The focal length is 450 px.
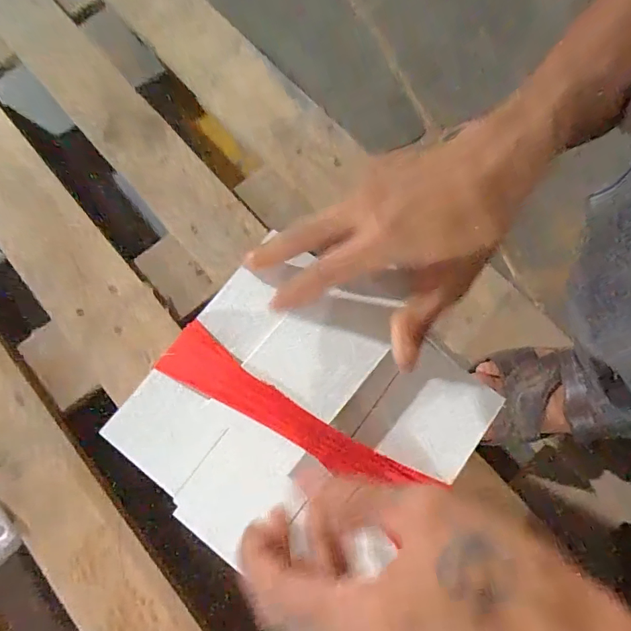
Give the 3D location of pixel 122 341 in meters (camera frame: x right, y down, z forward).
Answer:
(-0.238, 0.032, 0.559)

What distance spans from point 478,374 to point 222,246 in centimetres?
36.2

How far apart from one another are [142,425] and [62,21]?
0.718 m

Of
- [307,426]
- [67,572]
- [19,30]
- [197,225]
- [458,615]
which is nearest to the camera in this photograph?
[458,615]

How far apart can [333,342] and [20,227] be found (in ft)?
1.708

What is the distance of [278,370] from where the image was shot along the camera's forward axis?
277 mm

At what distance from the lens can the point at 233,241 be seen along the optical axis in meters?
0.610

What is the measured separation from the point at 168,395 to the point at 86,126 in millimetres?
555

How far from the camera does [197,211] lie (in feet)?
2.002

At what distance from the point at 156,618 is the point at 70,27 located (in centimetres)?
83.0

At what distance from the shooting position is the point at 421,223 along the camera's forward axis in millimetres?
247

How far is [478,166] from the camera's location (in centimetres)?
25.1

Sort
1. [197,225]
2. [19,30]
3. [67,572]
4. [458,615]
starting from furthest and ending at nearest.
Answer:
[19,30]
[197,225]
[67,572]
[458,615]

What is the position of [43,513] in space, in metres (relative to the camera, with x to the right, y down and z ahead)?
(-0.297, 0.217, 0.493)

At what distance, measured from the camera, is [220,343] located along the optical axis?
0.964 ft

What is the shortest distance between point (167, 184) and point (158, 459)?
44.2 centimetres

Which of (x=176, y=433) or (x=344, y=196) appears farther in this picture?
(x=344, y=196)

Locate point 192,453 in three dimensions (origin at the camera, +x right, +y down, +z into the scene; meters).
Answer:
(-0.076, 0.085, 0.278)

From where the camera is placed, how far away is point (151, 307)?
1.860ft

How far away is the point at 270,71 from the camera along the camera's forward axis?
2.266 feet

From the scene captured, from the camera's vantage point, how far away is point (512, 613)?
15.0 cm

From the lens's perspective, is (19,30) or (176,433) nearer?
(176,433)

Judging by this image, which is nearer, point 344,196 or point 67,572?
point 67,572
